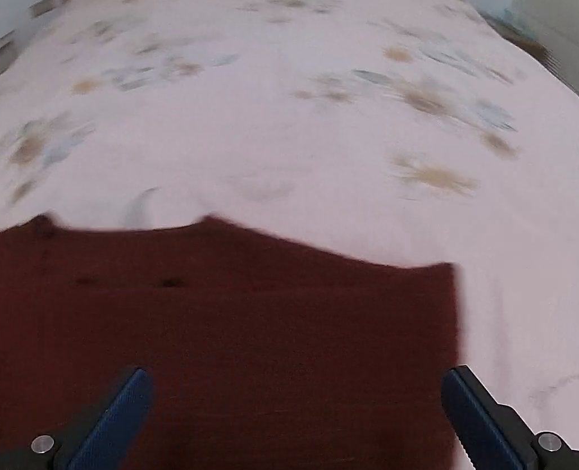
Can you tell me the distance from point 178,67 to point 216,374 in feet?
1.70

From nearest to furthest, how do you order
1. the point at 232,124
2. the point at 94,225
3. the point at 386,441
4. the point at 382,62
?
the point at 386,441 → the point at 94,225 → the point at 232,124 → the point at 382,62

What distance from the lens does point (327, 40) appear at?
22.43 inches

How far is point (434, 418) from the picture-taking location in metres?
0.15

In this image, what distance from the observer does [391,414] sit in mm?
160

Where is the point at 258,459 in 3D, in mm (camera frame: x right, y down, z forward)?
(-17, 117, 154)

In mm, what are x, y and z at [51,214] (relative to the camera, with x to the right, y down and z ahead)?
(-239, -26, 289)

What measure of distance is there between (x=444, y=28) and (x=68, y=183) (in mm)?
857

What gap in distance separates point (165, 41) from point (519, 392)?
819mm

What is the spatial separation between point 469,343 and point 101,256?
0.909 feet

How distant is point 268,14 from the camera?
73.8cm

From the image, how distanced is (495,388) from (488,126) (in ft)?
1.07

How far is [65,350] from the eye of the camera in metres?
0.20

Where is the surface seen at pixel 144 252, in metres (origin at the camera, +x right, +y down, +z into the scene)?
(-0.111, 0.011, 0.248)

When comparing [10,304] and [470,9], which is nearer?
[10,304]

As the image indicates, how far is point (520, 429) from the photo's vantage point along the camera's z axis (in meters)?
0.06

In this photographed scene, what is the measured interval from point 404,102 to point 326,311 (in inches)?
12.35

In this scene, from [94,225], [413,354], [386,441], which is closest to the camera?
[386,441]

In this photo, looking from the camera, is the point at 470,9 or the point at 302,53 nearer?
the point at 302,53

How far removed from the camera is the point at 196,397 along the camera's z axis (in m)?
0.18

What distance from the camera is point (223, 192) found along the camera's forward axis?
0.30m

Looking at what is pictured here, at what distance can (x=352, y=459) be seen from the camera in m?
0.15
